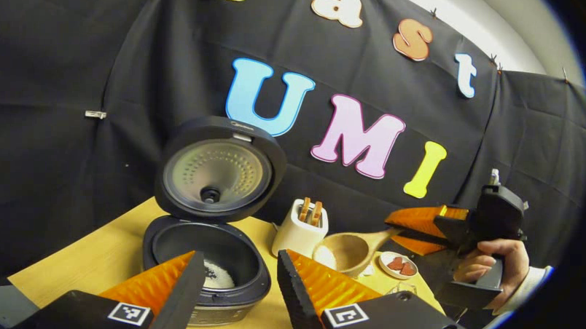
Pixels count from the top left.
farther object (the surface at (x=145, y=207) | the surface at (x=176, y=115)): The surface at (x=176, y=115).
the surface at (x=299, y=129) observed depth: 91.5 centimeters.
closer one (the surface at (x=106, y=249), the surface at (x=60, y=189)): The surface at (x=106, y=249).
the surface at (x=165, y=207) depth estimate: 40.6 centimeters.
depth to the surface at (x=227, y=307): 28.1 centimeters.
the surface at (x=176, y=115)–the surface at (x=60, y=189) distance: 61.6 centimeters.
